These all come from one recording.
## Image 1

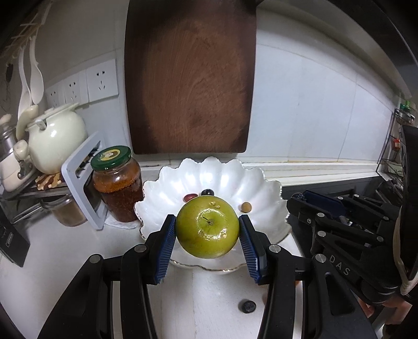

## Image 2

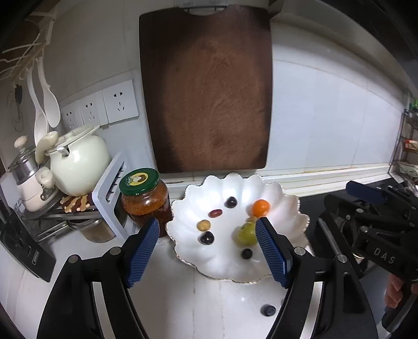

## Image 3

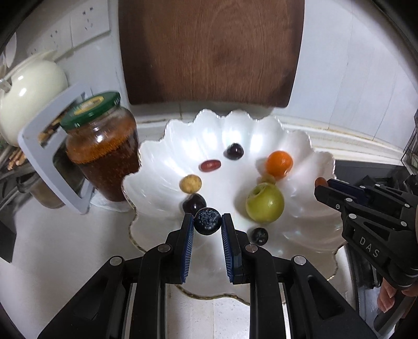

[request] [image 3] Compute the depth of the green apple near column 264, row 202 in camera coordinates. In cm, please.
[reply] About 16.6 cm from the camera.
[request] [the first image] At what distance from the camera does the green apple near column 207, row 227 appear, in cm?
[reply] It's roughly 9.9 cm from the lens.
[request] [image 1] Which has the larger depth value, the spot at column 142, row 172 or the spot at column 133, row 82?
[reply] I'd go with the spot at column 142, row 172.
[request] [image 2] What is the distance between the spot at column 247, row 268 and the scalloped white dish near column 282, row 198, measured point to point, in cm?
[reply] About 18.5 cm, straight-line.
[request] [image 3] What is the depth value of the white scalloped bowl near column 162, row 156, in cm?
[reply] Close to 21.7 cm.
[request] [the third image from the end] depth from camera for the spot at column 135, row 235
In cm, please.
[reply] It's 28.6 cm away.
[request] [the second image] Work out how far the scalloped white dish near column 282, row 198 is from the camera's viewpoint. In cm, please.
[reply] I'd say 35.4 cm.
